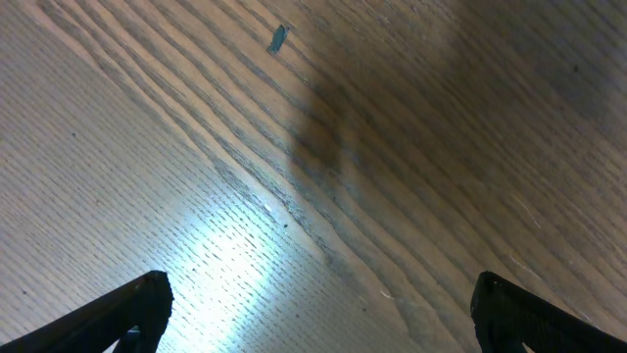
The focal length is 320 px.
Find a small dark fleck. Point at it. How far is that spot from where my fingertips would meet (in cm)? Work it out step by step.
Where the fingertips would meet: at (312, 289), depth ≈ 9.5 cm
Small dark fleck: at (281, 30), depth ≈ 16.3 cm
Forward = object depth − fingertip depth = 16.3 − 9.5 = 6.8 cm
Right of the fingertips ≈ -1.7 cm
Down from the fingertips ≈ -10.9 cm
Distance = √(forward² + right² + down²) = √(6.8² + (-1.7)² + (-10.9)²) = 13.0 cm
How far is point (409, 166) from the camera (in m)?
0.170
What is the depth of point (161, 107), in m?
0.171
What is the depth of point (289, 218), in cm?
17.6
